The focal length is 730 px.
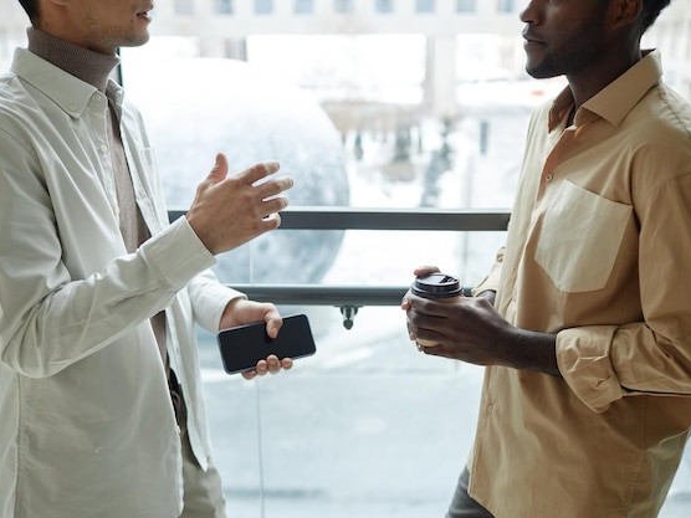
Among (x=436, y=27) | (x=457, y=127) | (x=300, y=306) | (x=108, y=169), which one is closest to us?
(x=108, y=169)

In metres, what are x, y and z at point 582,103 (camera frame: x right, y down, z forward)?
(0.47, -0.31, 1.44)

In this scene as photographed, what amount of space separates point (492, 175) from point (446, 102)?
0.89 m

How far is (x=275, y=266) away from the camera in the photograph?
94.0 inches

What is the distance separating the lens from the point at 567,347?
132 cm

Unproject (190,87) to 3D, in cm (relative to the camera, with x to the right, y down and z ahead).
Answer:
(-64, -71, 300)

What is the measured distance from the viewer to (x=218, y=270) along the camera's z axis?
2.37 meters

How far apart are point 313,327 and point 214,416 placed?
0.53m

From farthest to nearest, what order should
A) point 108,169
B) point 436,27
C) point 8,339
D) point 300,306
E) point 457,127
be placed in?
point 457,127, point 436,27, point 300,306, point 108,169, point 8,339

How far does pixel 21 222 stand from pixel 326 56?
82.9 inches

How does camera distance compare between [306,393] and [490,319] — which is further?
[306,393]

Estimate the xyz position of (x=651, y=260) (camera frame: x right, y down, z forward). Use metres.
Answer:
(0.52, 0.00, 1.23)

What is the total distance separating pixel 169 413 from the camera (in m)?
1.50

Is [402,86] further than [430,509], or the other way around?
[402,86]

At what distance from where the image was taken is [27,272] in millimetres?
1226

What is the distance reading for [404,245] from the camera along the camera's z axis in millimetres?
2337

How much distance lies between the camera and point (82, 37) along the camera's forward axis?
4.68 ft

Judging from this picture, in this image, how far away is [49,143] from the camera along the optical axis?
1.33m

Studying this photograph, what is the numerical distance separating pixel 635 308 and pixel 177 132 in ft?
6.81

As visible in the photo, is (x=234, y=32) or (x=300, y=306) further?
(x=234, y=32)

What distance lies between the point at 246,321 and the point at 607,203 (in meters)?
0.81

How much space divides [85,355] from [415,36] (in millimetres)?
2044

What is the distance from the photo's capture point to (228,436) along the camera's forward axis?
2.55 metres
